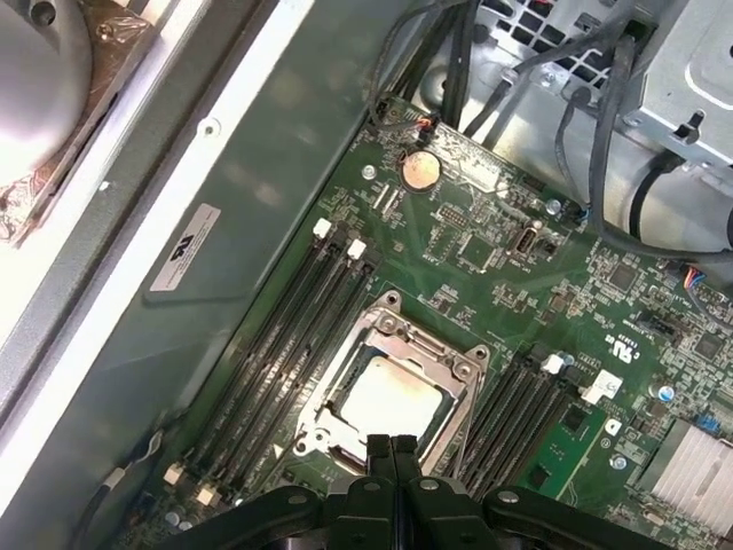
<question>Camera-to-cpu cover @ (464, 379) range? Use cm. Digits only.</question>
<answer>24</answer>
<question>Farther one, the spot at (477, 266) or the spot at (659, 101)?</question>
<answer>spot at (477, 266)</answer>
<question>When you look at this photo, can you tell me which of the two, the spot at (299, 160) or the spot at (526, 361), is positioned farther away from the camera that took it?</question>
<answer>spot at (526, 361)</answer>
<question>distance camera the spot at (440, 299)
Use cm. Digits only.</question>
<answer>24</answer>
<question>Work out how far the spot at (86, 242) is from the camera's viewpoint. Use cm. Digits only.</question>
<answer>10</answer>
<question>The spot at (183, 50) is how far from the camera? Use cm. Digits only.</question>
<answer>10</answer>
